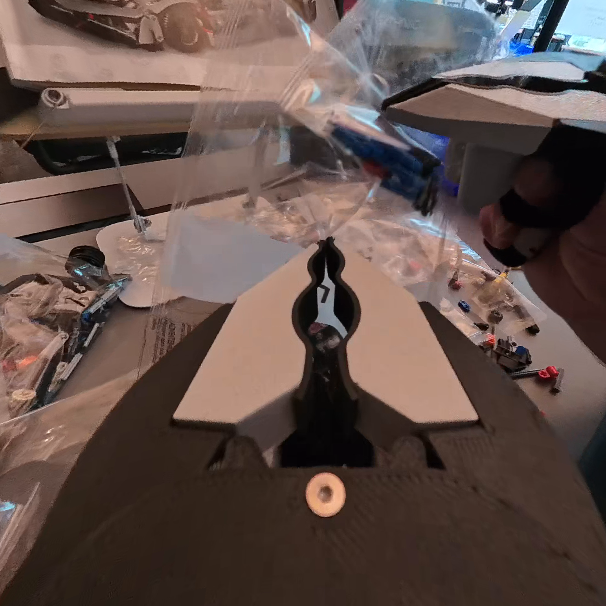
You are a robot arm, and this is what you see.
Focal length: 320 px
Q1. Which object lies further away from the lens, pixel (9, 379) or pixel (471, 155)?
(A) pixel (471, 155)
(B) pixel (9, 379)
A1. B

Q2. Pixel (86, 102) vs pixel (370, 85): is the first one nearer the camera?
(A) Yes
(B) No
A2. A

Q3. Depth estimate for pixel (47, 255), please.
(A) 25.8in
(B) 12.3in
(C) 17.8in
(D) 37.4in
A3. B

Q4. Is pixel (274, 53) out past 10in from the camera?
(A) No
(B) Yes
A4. A

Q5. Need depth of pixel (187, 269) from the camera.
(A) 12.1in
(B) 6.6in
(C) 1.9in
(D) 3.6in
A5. B

